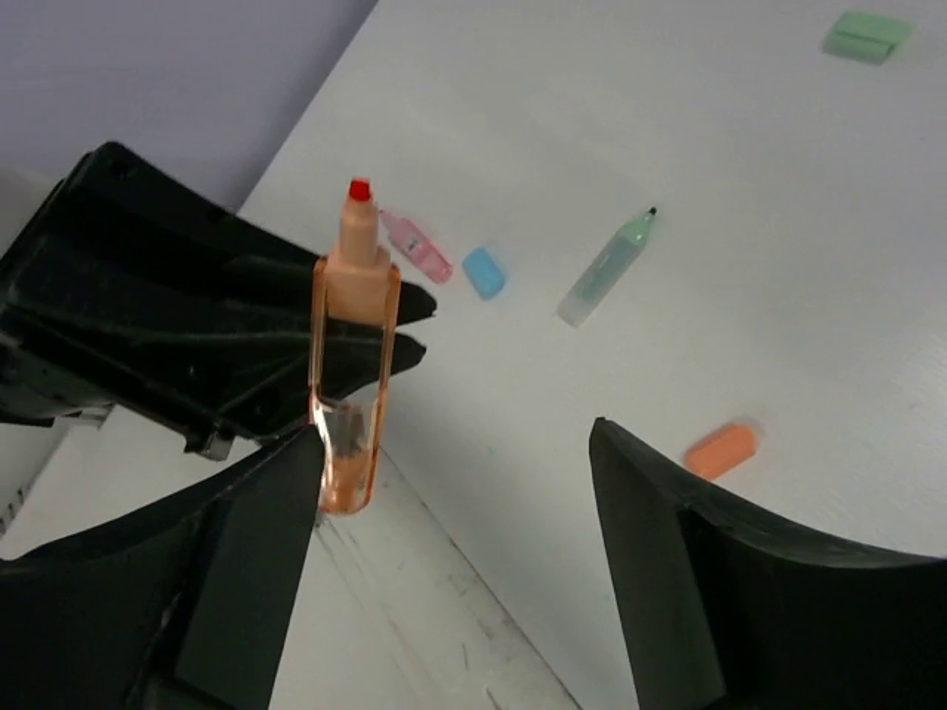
Query: Give the distance from the end effector fingertips to the mint pen at pixel <629, 240>.
Result: Approximately 32.2 centimetres.
Query: If the hand keeps moving straight where it points, how far until the fingertips are level with the pink pen at pixel <406, 235>?
Result: Approximately 35.8 centimetres.
Query: Robot, is the blue eraser at pixel <489, 280> under 20 centimetres from your finger tips? Reply YES or NO.
Result: NO.
Query: What is the current distance between the fingertips and the short orange stub at pixel <728, 447>?
Result: Approximately 27.3 centimetres.
Query: The pink pen at pixel <406, 235>, left of the hand or right of it?
Result: Left.
